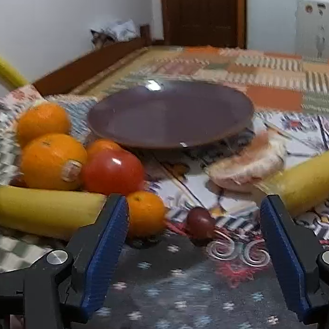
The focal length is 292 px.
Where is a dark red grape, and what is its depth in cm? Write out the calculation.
Position in the image: (199, 220)
Edges: (188, 210), (211, 241)
Apparent span = sqrt((211 - 188)^2 + (241 - 210)^2) = 39 px
Actual span: about 2.6 cm
Depth = focal length * actual span / apparent span = 292 * 2.6 / 39 = 19.5 cm
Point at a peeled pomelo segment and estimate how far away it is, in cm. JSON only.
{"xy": [247, 160], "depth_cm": 24.2}
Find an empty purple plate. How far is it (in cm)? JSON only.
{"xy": [171, 112], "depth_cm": 35.6}
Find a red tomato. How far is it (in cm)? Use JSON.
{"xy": [112, 171], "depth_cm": 20.5}
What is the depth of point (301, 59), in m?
1.211
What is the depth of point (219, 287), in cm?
15.7
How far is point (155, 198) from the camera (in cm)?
19.7
